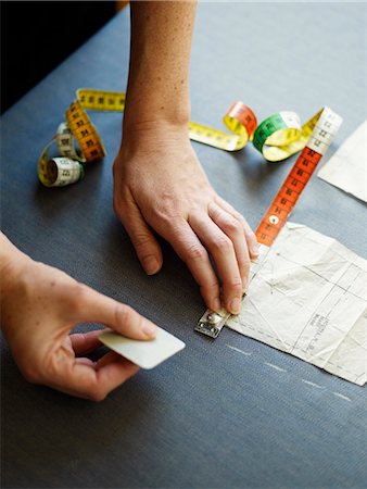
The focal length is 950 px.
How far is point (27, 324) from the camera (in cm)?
74.1
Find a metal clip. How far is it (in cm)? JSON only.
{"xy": [212, 323], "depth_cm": 82.0}
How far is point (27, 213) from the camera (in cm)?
90.7
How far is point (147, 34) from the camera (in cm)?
88.2
